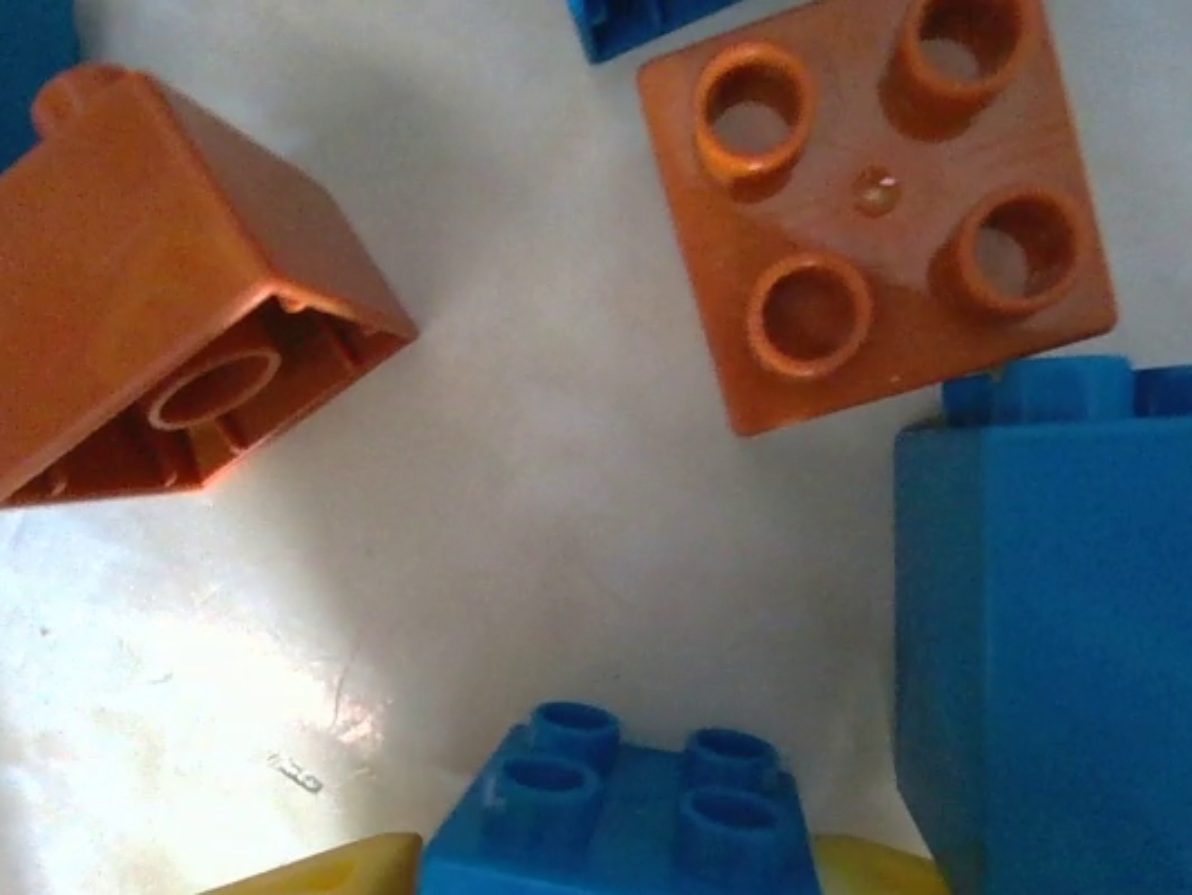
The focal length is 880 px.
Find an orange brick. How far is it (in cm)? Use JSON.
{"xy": [873, 173], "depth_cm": 6.8}
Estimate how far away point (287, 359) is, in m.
0.093
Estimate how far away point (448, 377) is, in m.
0.095
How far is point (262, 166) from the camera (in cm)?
7.7
